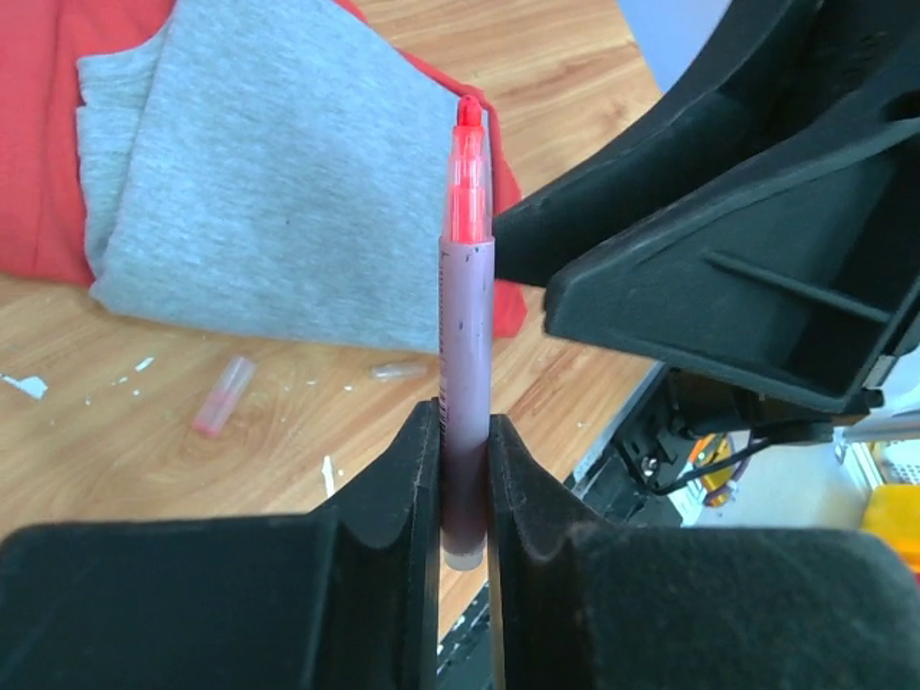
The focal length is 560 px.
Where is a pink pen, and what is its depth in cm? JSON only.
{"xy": [467, 245], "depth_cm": 10.4}
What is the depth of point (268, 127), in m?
0.269
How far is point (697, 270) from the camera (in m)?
0.111
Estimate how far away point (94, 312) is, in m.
0.243
